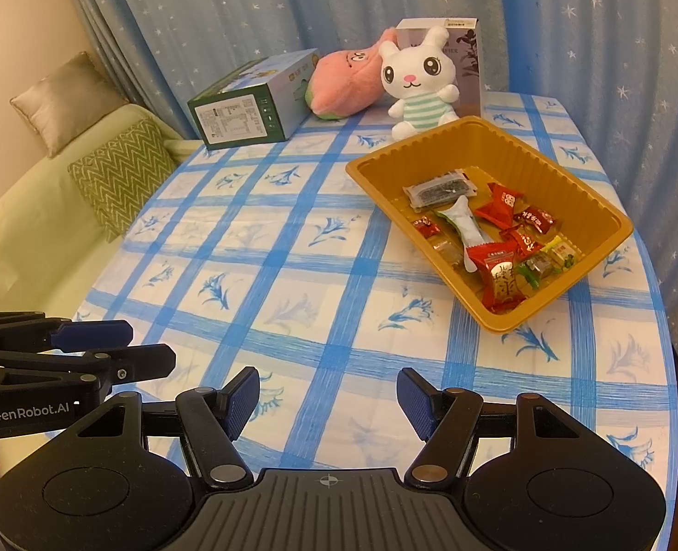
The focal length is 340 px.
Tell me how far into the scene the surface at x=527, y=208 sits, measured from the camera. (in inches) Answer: 14.9 inches
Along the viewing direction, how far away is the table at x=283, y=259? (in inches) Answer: 16.5 inches
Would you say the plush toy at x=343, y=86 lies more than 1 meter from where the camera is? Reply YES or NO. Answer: NO
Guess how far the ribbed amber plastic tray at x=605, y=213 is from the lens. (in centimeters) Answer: 27.5 centimeters
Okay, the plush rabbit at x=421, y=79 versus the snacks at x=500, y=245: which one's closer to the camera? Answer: the snacks
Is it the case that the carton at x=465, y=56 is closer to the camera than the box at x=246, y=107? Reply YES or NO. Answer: YES
